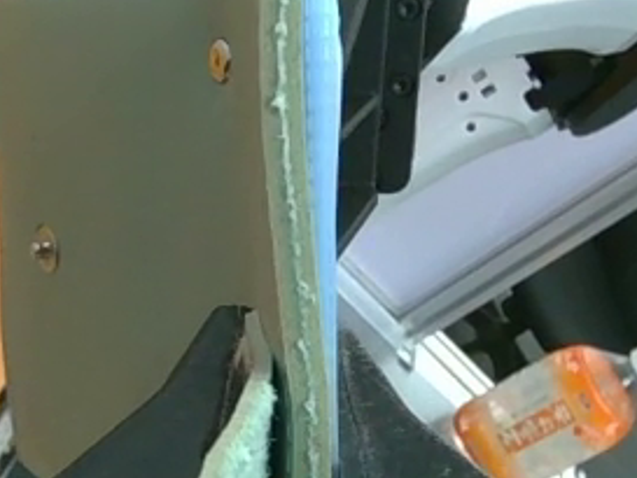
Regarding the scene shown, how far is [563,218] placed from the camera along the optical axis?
0.919 meters

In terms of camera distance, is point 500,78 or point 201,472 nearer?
point 201,472

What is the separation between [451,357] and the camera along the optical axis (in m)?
1.057

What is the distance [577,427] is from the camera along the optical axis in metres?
0.895

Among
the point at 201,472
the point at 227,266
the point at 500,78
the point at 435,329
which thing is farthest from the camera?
the point at 435,329

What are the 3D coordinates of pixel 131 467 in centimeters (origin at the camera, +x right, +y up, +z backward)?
(-1.6, -2.0, -8.8)

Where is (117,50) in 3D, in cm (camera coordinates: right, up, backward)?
(-3.1, 2.9, -15.5)

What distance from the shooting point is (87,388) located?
176mm

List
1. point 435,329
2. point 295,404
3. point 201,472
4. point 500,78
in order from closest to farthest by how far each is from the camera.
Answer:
point 201,472
point 295,404
point 500,78
point 435,329

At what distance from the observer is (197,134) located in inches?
5.76

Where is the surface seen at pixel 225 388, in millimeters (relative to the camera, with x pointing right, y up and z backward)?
(-10, -16, -112)

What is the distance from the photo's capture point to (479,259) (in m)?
0.967

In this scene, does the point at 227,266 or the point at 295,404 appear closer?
the point at 295,404

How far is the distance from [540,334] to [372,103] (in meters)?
2.336

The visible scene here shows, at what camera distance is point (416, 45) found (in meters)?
0.233

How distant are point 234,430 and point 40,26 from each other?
0.313 feet

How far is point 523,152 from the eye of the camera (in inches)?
35.37

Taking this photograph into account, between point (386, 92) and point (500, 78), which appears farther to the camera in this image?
point (500, 78)

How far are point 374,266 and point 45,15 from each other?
0.839 metres

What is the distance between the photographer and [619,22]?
1.585ft

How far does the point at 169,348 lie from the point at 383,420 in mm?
67

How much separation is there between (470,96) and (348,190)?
0.347 m

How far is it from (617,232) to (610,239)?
33 millimetres
